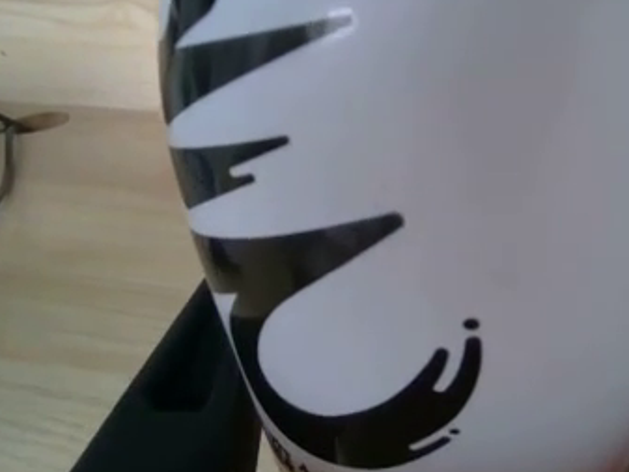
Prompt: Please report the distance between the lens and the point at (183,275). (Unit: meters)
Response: approx. 0.296m

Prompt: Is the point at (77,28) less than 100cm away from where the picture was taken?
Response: yes

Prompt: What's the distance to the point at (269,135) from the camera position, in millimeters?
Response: approx. 59mm

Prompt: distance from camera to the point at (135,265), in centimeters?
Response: approx. 30.8cm

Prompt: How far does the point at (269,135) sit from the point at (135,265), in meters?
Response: approx. 0.262m

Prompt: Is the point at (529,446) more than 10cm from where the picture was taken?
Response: no

